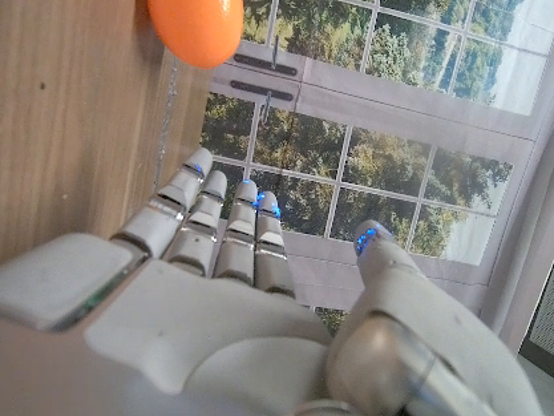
For this image, determine the depth of the surface at <271, 150>. -> 64 centimeters
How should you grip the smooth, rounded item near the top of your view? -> Gently, with fingers curved around it
Of the orange at <194, 9> and the surface at <7, 258>, which has the smaller depth? -> the surface at <7, 258>
Tell me the distance from the camera to the surface at <144, 68>. -> 26 centimeters
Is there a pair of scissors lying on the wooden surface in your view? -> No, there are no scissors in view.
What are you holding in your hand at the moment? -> Nothing
In this image, which is closer: the surface at <63, 181> or the surface at <277, 113>? -> the surface at <63, 181>
